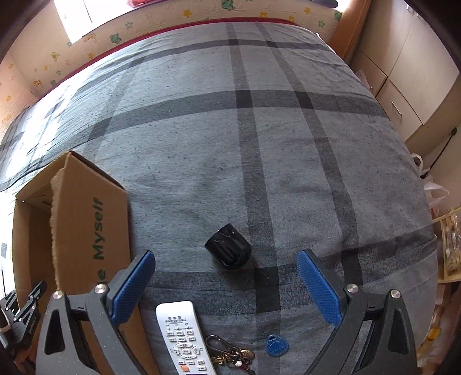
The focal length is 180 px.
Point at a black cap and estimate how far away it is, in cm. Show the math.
Pixel: (229, 249)
Opposite edges: (215, 232), (244, 264)
Span in pixels = sqrt((244 - 215)^2 + (264 - 232)^2) = 43 px
True span ≈ 4.4 cm
Distance = focal length * true span / span in pixels = 180 * 4.4 / 43 = 18.4 cm
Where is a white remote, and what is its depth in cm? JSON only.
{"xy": [184, 340], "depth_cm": 14.8}
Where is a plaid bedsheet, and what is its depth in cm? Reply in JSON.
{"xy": [230, 130], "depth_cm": 25.4}
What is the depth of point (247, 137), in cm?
24.8
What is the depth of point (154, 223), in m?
0.213
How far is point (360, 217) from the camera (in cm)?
18.9
